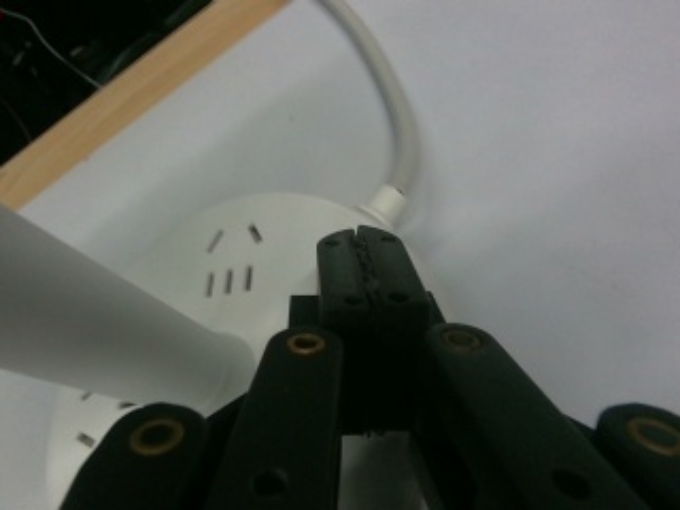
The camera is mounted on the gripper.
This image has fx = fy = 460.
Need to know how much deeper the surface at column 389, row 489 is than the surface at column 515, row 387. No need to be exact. 2 cm.
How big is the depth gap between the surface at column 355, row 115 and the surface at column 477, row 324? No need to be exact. 5 cm.
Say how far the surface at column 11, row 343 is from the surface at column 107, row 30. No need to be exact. 184 cm.
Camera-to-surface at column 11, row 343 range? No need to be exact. 7 cm.
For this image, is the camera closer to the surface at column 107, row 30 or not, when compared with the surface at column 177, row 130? No.
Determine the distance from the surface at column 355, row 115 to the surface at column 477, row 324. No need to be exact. 10 cm.
